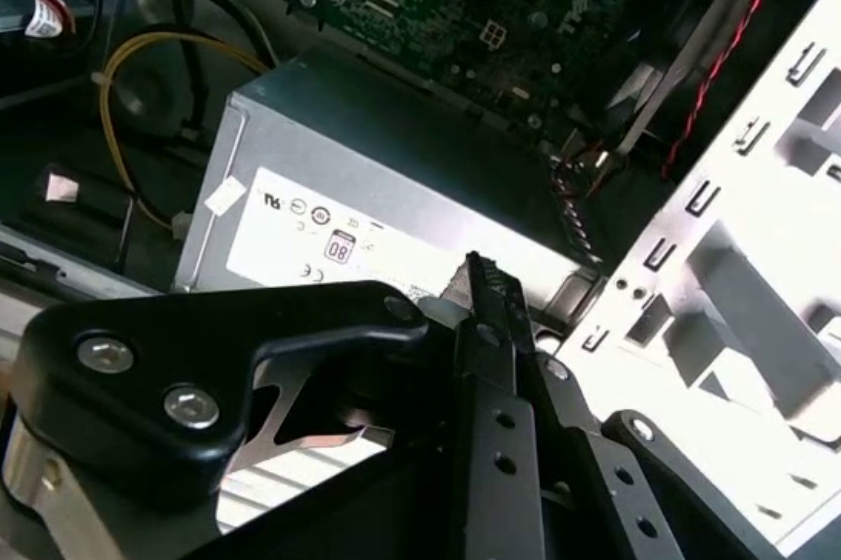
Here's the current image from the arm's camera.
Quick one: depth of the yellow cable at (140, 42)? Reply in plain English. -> Roughly 11.0 inches from the viewpoint.
